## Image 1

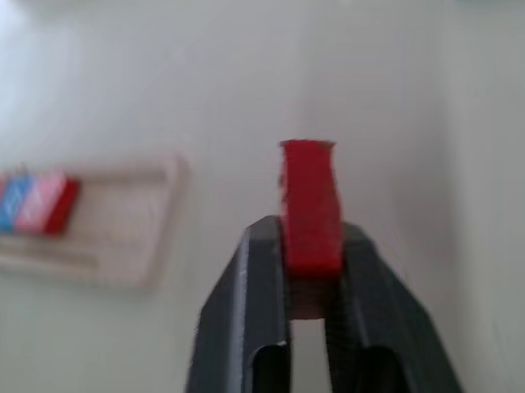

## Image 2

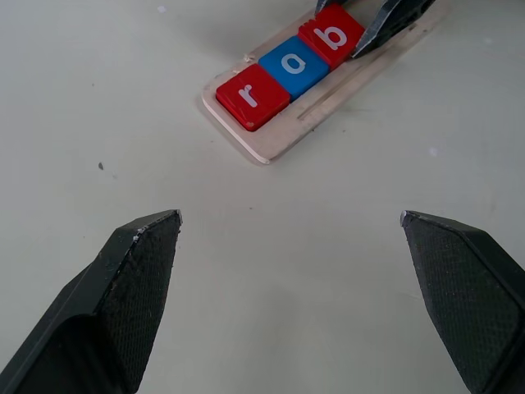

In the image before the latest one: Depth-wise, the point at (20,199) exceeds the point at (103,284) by 4.8 cm.
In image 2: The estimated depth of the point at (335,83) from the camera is 18.2 cm.
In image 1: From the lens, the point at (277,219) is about 8.7 cm away.
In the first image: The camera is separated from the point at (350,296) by 6.6 cm.
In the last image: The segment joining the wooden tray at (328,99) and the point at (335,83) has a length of 1.1 cm.
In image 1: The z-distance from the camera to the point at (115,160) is 17.9 cm.
